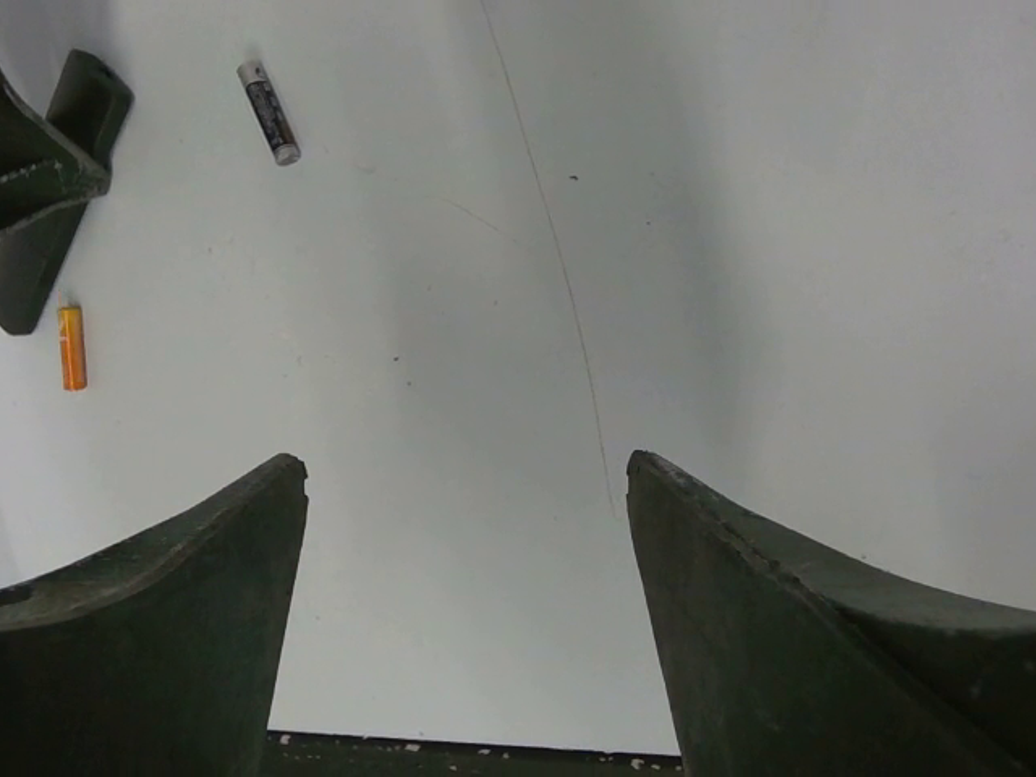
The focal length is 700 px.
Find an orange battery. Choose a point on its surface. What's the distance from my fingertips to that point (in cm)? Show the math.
Where the fingertips would meet: at (466, 471), depth ≈ 14.9 cm
Orange battery: at (70, 314), depth ≈ 35.6 cm
Ahead = object depth − fingertip depth = 35.6 − 14.9 = 20.7 cm
Right of the fingertips ≈ -20.4 cm
Down from the fingertips ≈ -5.6 cm
Total distance = √(ahead² + right² + down²) = √(20.7² + (-20.4)² + (-5.6)²) = 29.6 cm
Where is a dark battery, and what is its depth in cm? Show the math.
Location: (254, 81)
Edge pixels: (247, 62), (291, 162)
Size in the image = √((291 − 247)² + (162 − 62)²) = 109 px
Physical size ≈ 4.5 cm
Depth = focal length × physical size / size in the image = 700 × 4.5 / 109 = 28.9 cm
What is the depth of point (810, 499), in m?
0.223
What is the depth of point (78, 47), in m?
0.327
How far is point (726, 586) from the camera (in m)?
0.094
